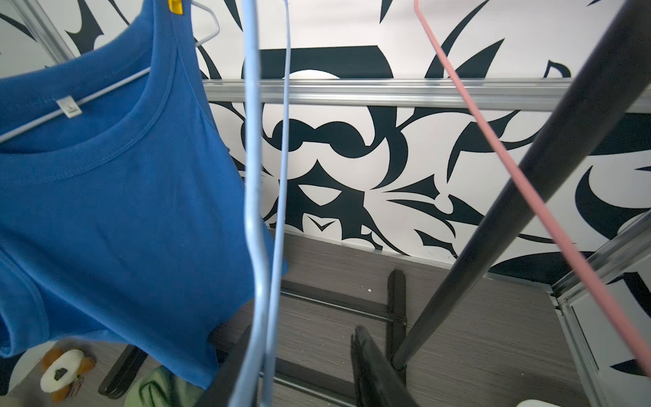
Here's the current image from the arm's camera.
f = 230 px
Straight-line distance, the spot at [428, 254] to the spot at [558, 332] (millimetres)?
271 millimetres
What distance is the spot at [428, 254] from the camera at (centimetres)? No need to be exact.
62 centimetres
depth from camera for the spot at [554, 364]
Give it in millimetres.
458 millimetres
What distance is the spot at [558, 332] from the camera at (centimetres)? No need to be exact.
49 centimetres
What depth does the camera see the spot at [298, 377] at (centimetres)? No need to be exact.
45 centimetres
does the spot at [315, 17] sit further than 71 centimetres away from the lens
No
